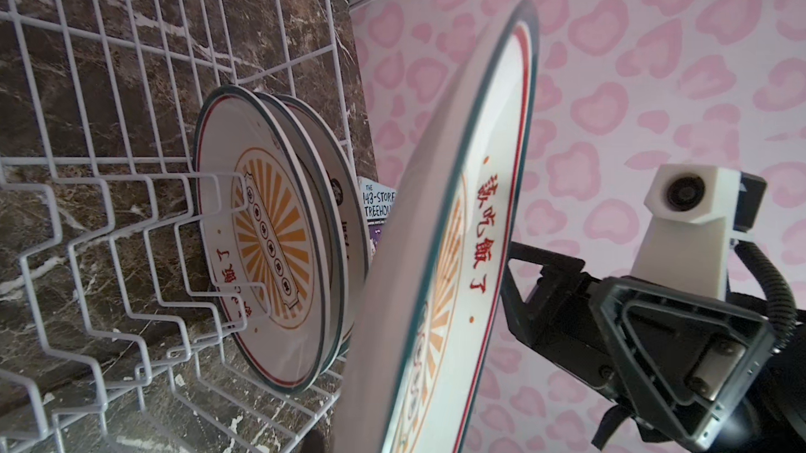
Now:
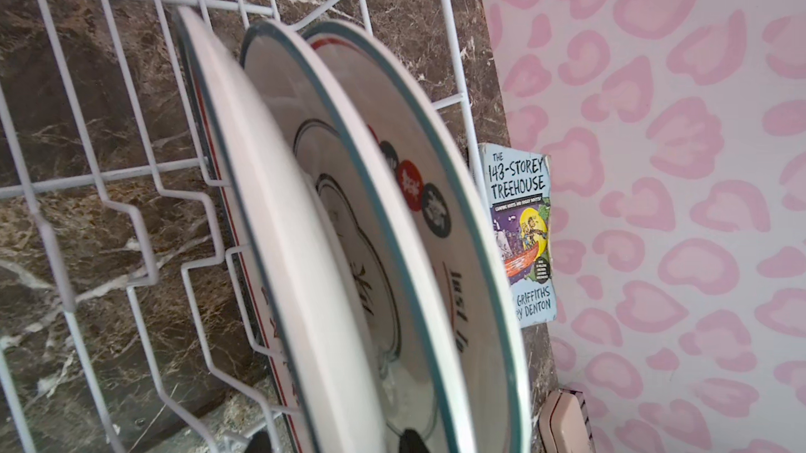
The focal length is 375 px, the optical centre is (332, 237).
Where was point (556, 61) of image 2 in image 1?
[408, 128]
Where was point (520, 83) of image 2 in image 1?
[386, 139]
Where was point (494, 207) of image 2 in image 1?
[366, 222]
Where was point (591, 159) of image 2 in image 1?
hidden
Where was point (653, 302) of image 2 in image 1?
hidden
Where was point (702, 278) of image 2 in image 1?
hidden
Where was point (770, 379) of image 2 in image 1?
hidden
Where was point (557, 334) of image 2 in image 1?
hidden
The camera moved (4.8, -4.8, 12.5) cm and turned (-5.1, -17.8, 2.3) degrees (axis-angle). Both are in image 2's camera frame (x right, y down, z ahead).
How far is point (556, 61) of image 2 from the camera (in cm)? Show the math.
In image 1: (408, 128)
Lens distortion: small, but non-square pixels can throw off triangulation
Estimated depth ≈ 50.3 cm
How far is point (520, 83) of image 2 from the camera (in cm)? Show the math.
In image 1: (386, 139)
Lens distortion: small, but non-square pixels can throw off triangulation
Estimated depth ≈ 54.2 cm
